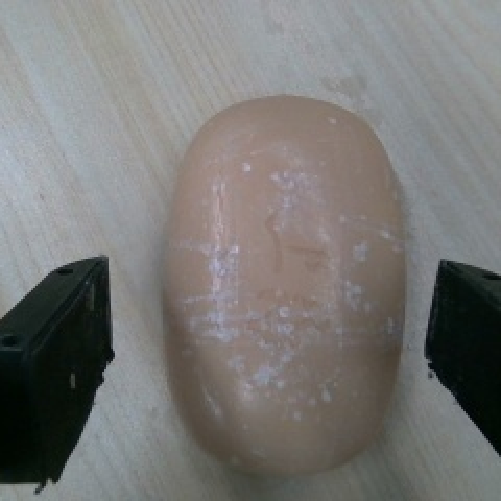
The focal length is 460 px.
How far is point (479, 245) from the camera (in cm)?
12.7
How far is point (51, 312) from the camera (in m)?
0.071
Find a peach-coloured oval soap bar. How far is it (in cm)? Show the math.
Pixel: (284, 251)
Opposite edges: (283, 97), (283, 472)
Size in the image = 472 - 97 = 375 px
Real size: about 9.1 cm
Distance = focal length * real size / size in the image = 460 * 9.1 / 375 = 11.2 cm
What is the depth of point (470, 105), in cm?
12.9
